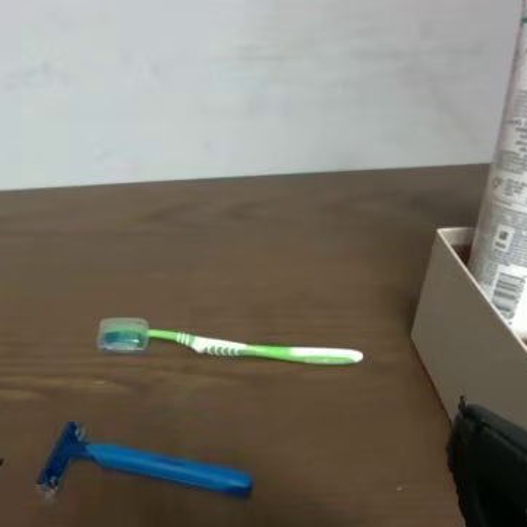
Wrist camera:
- How much farther forward along the approach axis is the toothbrush located at (x=126, y=334) than the fingertips?
- 21.8cm
- Does reaching the toothbrush located at (x=126, y=334) mean moving the hand left or right?
- left
